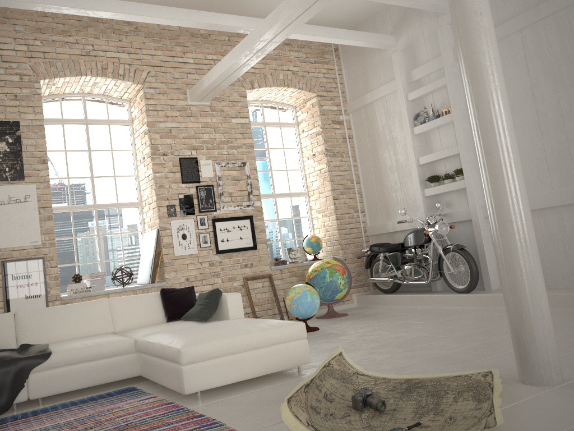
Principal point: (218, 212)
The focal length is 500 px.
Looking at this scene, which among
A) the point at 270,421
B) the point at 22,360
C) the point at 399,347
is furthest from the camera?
the point at 399,347

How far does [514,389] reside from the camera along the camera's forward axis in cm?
303

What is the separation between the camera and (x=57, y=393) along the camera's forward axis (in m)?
4.23

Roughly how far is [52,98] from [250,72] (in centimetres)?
315

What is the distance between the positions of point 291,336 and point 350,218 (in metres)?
5.00

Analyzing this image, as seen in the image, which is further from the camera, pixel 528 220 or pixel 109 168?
pixel 109 168

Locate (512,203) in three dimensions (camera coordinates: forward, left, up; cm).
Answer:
(313, -184, 6)

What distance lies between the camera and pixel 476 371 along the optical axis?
3.39 m

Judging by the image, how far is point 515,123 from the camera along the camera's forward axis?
6.41 m

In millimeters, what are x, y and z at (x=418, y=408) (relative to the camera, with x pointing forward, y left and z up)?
(2889, -1158, -1131)

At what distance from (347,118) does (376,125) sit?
655 mm

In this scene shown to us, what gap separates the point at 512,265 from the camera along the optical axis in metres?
3.12

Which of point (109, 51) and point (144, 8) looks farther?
point (109, 51)

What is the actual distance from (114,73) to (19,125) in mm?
1542

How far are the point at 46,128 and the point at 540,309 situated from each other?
253 inches

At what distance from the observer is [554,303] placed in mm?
5594

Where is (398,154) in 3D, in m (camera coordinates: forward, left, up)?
(8.13, -2.94, 0.96)

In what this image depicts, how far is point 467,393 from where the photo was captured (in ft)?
9.80

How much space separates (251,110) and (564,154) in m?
4.78

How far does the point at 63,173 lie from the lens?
7.32 meters

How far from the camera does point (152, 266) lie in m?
6.98

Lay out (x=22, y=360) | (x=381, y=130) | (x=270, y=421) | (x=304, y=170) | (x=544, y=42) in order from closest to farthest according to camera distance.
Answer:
(x=270, y=421), (x=22, y=360), (x=544, y=42), (x=381, y=130), (x=304, y=170)

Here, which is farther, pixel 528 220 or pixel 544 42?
pixel 544 42
